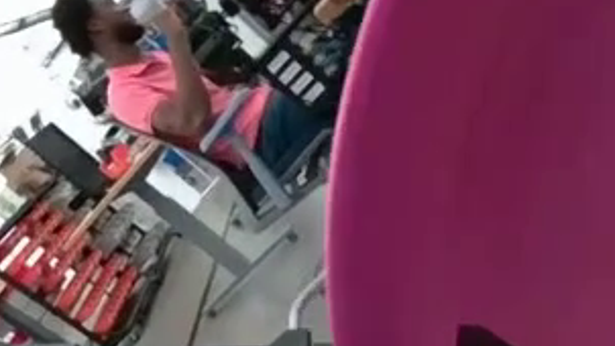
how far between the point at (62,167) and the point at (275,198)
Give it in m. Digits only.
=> 1.501
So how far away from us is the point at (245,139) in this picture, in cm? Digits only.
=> 204.5
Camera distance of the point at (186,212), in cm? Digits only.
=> 338.6
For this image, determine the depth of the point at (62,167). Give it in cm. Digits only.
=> 312.6
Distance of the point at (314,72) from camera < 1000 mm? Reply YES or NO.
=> NO
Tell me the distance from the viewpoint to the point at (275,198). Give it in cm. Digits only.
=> 204.9
